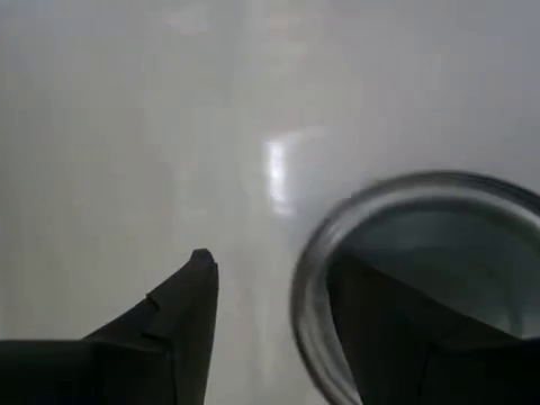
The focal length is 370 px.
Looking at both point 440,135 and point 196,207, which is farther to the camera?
point 196,207

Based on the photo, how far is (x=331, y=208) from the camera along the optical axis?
0.184 meters

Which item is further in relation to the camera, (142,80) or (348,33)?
(142,80)

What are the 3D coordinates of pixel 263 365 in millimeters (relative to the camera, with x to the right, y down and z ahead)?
(-4, 89, 199)

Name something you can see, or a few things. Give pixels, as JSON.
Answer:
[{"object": "short silver-lidded round tin", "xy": [448, 282]}]

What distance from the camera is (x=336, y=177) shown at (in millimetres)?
182

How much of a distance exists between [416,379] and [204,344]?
45 mm

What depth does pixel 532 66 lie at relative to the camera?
0.158 m

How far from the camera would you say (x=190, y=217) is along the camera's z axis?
20.6 cm

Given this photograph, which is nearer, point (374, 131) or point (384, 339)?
point (384, 339)

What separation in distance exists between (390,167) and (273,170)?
2.22 inches

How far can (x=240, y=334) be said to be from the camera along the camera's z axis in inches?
7.95

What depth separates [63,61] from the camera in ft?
0.745

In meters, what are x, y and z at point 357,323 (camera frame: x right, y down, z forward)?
(0.020, 0.028, 0.086)

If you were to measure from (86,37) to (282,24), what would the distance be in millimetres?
128

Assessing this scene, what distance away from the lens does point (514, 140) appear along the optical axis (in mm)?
161

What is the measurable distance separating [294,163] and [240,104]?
0.044m

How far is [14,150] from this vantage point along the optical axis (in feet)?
0.801
